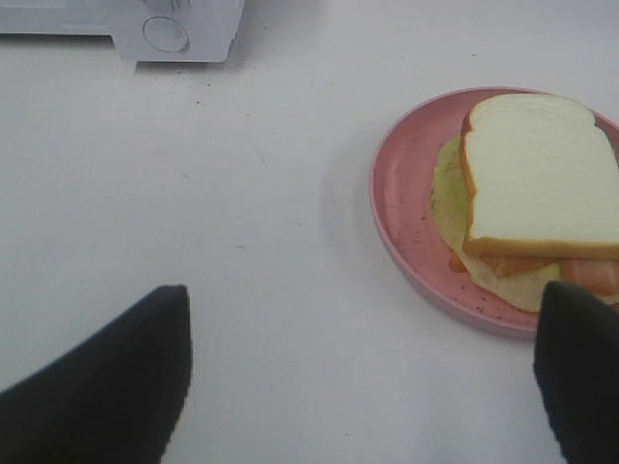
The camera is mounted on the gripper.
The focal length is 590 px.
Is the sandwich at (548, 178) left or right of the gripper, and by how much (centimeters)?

right: 12.7cm

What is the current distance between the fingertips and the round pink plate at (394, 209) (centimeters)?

30.5cm

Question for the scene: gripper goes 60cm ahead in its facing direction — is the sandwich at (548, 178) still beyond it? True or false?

false

